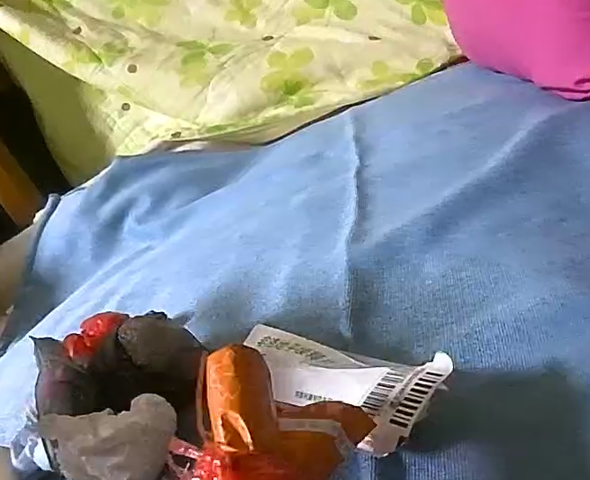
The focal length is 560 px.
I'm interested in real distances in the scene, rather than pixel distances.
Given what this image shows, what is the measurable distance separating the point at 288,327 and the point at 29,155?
1.027m

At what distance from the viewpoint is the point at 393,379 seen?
0.585 feet

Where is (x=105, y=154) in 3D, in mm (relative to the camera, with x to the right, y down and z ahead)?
(-404, -203, 1164)

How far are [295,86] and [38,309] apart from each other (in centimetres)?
52.2

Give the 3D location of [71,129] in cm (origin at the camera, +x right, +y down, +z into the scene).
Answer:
(-47.8, -26.7, 114.5)

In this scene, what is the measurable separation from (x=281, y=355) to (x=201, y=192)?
1.669ft

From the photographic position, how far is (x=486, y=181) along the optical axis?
1.128ft

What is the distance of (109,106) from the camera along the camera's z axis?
3.649 feet

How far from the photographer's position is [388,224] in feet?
1.163

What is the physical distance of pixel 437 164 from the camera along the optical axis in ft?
1.339

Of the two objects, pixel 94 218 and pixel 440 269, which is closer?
pixel 440 269

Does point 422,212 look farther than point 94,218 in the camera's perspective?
No

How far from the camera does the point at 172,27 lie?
1.002 metres

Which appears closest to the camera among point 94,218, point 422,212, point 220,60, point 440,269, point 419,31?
point 440,269

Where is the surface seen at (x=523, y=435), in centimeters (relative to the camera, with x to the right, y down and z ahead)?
(8.2, 6.4, 17.5)

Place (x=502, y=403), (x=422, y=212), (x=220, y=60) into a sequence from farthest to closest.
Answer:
1. (x=220, y=60)
2. (x=422, y=212)
3. (x=502, y=403)

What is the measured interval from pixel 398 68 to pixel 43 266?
0.607 metres

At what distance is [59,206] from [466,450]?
2.568 feet

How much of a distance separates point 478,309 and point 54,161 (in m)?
1.148

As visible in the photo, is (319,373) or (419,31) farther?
(419,31)

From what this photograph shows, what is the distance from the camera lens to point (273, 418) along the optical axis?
0.132 meters

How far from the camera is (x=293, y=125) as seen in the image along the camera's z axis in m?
0.836

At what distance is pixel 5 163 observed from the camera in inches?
41.00
